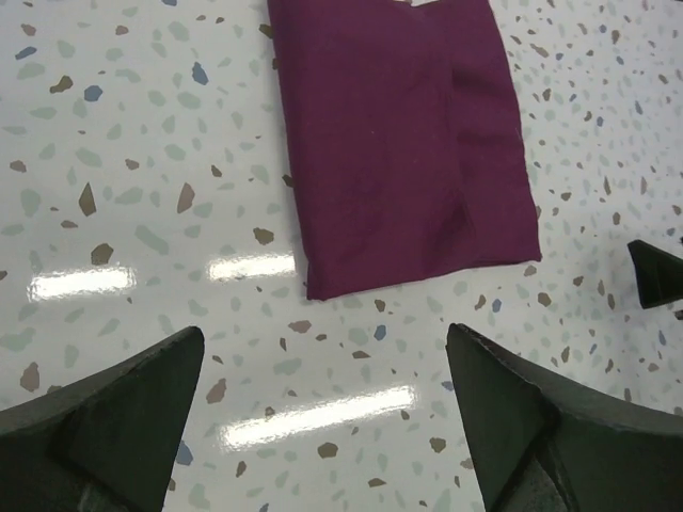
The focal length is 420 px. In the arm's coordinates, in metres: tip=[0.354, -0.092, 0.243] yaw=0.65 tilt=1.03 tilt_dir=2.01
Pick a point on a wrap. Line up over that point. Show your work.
Wrap: at (406, 149)
Spot straight below the gripper: (246, 323)
Gap right in the image: about 0.142 m
Gap up in the image: about 0.167 m
Image right, in the arm's axes = (cos(yaw), sin(yaw)) = (cos(0.65), sin(0.65)) = (0.796, 0.605)
Image up, in the arm's axes = (-sin(yaw), cos(yaw)) = (-0.605, 0.796)
Move = gap right * image right + gap up * image up = 0.142 * (0.796, 0.605) + 0.167 * (-0.605, 0.796) = (0.012, 0.219) m
Target = tip + move = (0.354, -0.092) + (0.012, 0.219) = (0.366, 0.127) m
Distance to move = sqrt(0.012^2 + 0.219^2) = 0.219 m
Already lined up (within 0.02 m)? 0.219 >= 0.02, so no
